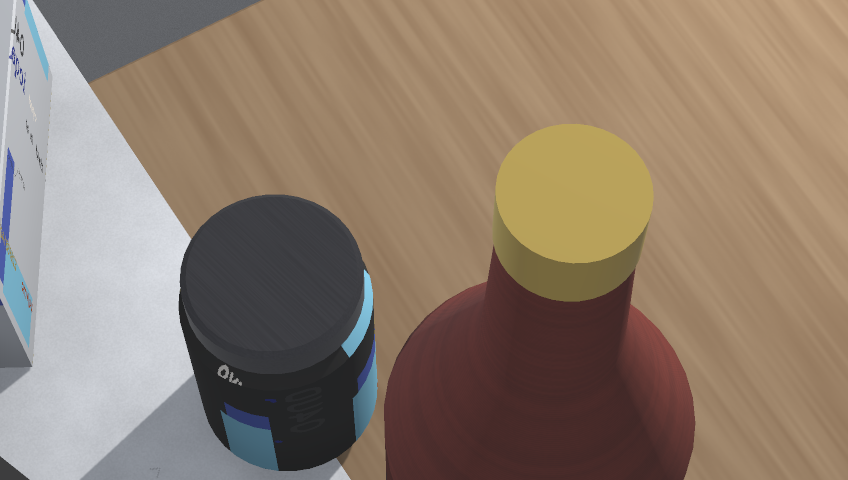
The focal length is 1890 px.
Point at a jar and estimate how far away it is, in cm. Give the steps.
Pixel: (280, 331)
Endpoints: (184, 337), (374, 327)
Size in pixels = √((374 − 184)² + (337 − 327)²) = 190 px
True size ≈ 5.9 cm
Depth = focal length × true size ÷ size in pixels = 1890 × 5.9 ÷ 190 = 58.7 cm
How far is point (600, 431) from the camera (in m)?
0.42
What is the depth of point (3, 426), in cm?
65.6
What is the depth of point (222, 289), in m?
0.57
